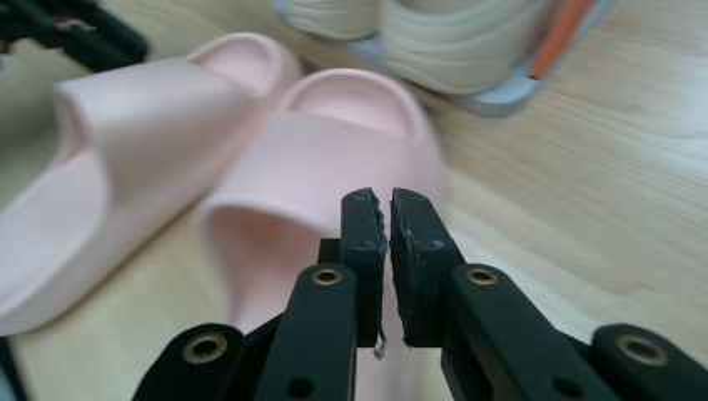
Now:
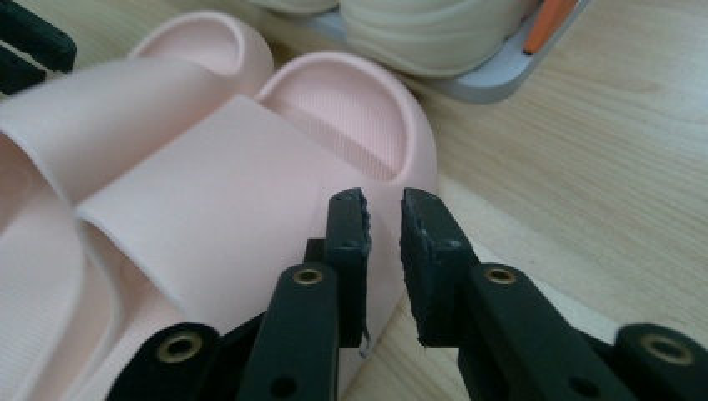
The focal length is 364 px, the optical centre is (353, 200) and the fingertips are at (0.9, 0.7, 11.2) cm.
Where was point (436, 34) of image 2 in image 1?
[461, 60]
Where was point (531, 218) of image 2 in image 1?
[537, 208]
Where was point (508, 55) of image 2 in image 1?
[516, 79]
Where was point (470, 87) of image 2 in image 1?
[484, 103]
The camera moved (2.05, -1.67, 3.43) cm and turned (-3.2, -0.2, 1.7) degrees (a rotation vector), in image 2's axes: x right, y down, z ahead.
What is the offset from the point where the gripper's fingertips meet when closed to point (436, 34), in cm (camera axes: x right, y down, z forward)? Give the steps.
In image 1: (461, 60)
Lens distortion: small
Corrected for the turn = (461, 60) rotated by (3.2, 0.2, -1.7) degrees = (460, 33)
Parallax in x = 460 - 436 = 24 px
Pixels from centre = 460 - 353 = 107 px
Depth = (focal length × move right - pixels from centre × move ahead) / parallax = (364 × 2.05 - 107 × 3.43) / 24 = (746.2 - 367.01) / 24 = 379.19 / 24 = 15.8 cm
Right of the camera = (x - centre x) × depth / focal length = (436 - 353) × 15.8 / 364 = 3.6 cm
Down from the camera = (y - centre y) × depth / focal length = (34 - 200) × 15.8 / 364 = -7.2 cm
Offset = (right, down, depth) - fingertips = (3.6, -7.2, 15.8) - (0.9, 0.7, 11.2) = (2.7, -7.9, 4.6) cm
Is that point where the fingertips would close? no
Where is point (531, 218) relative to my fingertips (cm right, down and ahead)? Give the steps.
In image 1: (537, 208)
Lens distortion: small
Corrected for the turn = (537, 208) rotated by (3.2, 0.2, -1.7) degrees = (539, 182)
Parallax in y = 182 - 218 = -36 px
Pixels from centre = 182 - 200 = -18 px
Depth = (focal length × move down - pixels from centre × move ahead) / parallax = (364 × (-1.67) - (-18) × 3.43) / (-36) = (-607.88 - (-61.74)) / (-36) = -546.14 / (-36) = 15.2 cm
Right of the camera = (x - centre x) × depth / focal length = (531 - 353) × 15.2 / 364 = 7.4 cm
Down from the camera = (y - centre y) × depth / focal length = (218 - 200) × 15.2 / 364 = 0.8 cm
Offset = (right, down, depth) - fingertips = (7.4, 0.8, 15.2) - (0.9, 0.7, 11.2) = (6.5, 0.1, 4.0) cm
Is that point where the fingertips would close? no
